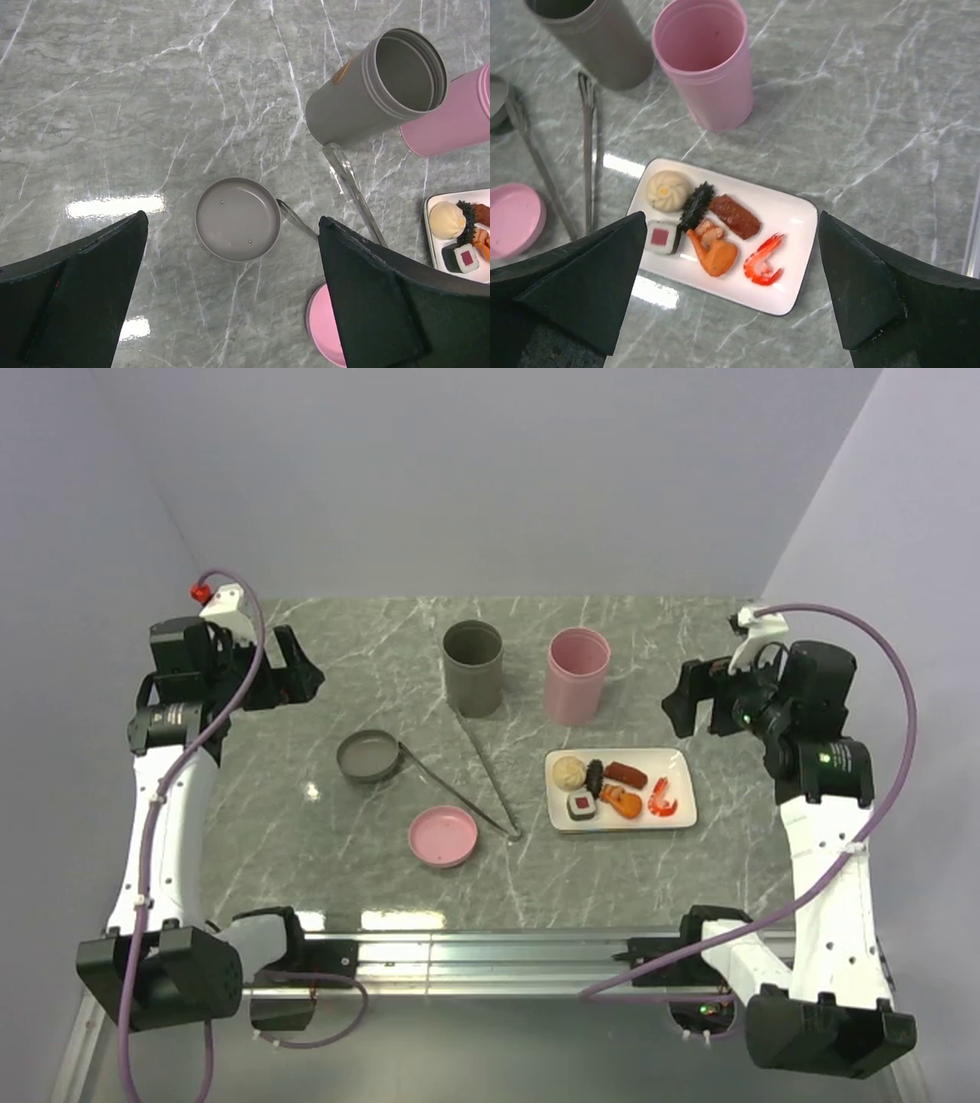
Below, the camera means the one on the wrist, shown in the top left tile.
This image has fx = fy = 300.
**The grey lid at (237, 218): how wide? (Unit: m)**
0.116 m

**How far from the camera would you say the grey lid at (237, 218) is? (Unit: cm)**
40.6 cm

